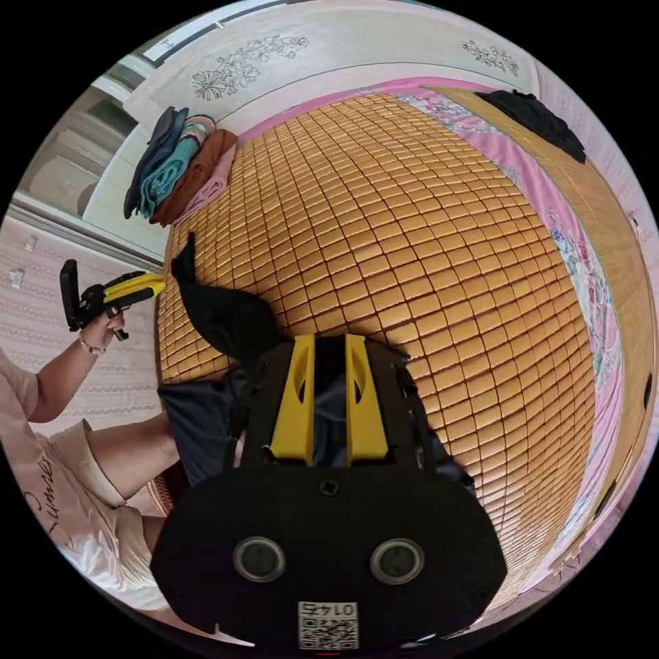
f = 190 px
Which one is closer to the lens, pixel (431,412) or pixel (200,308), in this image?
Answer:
The nearer one is pixel (431,412).
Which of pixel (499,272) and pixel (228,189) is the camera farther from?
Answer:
Pixel (228,189) sits farther back.
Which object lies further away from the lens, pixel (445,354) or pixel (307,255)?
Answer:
That would be pixel (307,255).
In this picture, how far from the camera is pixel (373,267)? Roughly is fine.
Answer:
Pixel (373,267) sits about 230 mm away.
